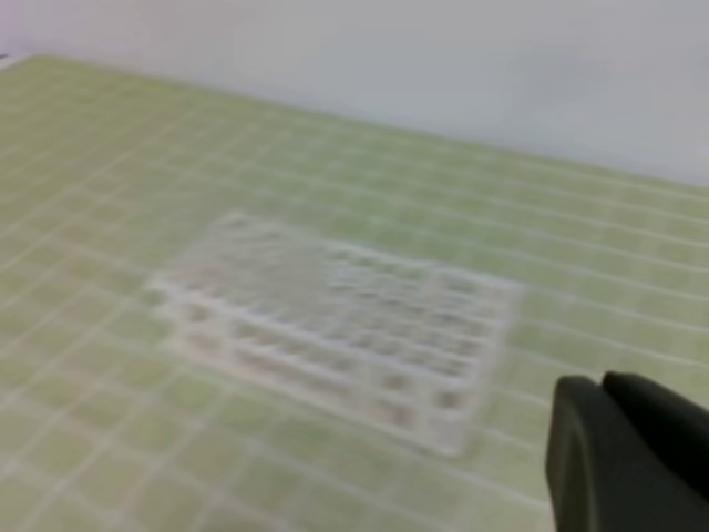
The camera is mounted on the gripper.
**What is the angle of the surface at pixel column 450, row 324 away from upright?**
around 87°

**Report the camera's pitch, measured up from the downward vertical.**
around 53°

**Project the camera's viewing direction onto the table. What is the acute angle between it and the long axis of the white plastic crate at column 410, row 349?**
around 62°

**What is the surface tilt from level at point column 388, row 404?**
around 89°

